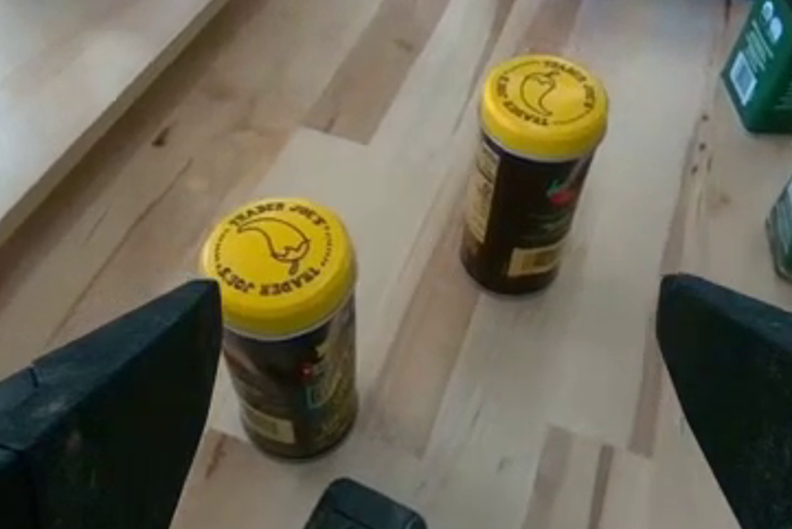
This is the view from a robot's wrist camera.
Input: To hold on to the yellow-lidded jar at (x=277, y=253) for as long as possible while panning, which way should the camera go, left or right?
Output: left
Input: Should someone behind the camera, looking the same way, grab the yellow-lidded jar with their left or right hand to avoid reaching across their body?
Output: left
